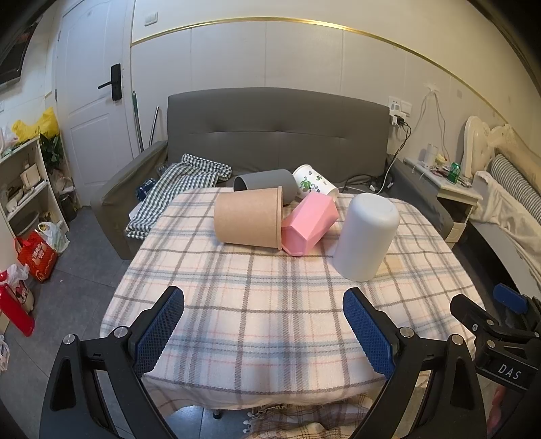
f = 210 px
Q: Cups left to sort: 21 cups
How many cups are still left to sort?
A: There are 21 cups left to sort.
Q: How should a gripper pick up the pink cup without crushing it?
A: Grip its sides gently
Q: Tell me the distance from the camera to the point at (193, 170). Give it in cm. Return JSON.
A: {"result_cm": 90.3}
Q: Say the depth of the tall pale grey cup near (367, 237). Give it in cm. Return JSON.
A: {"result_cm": 21.7}
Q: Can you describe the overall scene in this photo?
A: A robot gripper's dark fingers reach over a cloth-covered table holding a group of cups in a lived-in room. Behind it are a sofa, a white door and pale walls, with shelves on the left and a small cabinet on the right.
Q: How much distance lies between the grey sofa near (271, 135) and the tan cup near (249, 221), point to point in cm? Return JSON.
A: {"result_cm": 79.1}
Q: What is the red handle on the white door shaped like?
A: The door handle is black, not red
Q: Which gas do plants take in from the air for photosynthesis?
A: Carbon dioxide
